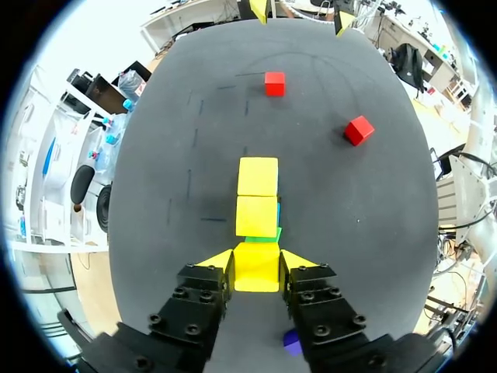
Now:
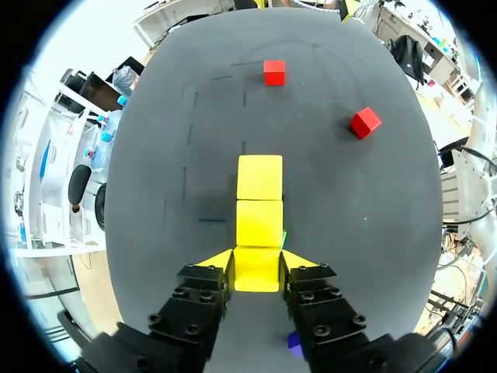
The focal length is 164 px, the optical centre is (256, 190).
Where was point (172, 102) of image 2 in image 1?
[178, 108]
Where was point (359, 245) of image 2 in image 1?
[353, 246]
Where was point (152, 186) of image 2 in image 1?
[157, 187]
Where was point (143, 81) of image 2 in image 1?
[150, 86]
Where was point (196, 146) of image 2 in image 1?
[200, 150]
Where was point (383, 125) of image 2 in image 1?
[376, 132]
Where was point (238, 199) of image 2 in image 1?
[238, 198]
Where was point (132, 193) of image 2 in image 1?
[137, 193]
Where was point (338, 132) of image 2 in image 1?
[333, 139]
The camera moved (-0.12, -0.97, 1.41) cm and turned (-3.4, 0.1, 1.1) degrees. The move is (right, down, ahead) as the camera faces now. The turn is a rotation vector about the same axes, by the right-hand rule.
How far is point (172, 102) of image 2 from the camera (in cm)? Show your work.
Same point in image 1: (178, 108)
Lens distortion: too large to triangulate
Estimated depth: about 23.7 cm
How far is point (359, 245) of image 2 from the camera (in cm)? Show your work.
Same point in image 1: (353, 246)
Lens distortion: too large to triangulate
Estimated depth: about 17.4 cm
